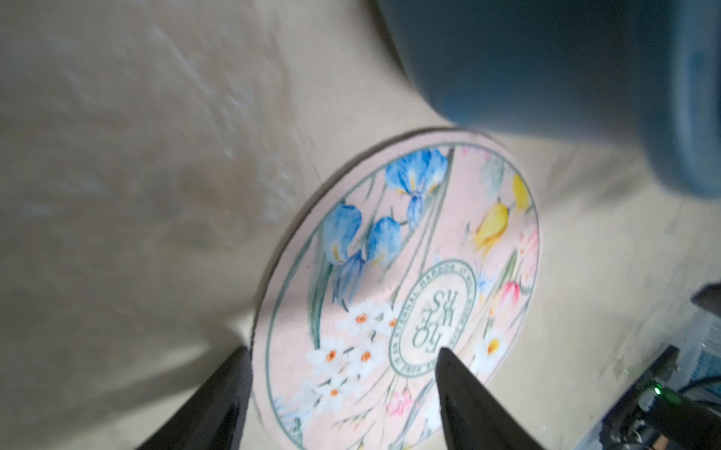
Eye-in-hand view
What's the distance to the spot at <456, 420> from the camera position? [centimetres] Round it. 8
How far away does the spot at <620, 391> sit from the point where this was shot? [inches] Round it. 12
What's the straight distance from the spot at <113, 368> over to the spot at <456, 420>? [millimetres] 104
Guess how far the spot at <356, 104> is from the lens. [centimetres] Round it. 8
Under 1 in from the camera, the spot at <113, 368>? no
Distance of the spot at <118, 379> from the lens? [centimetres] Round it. 7
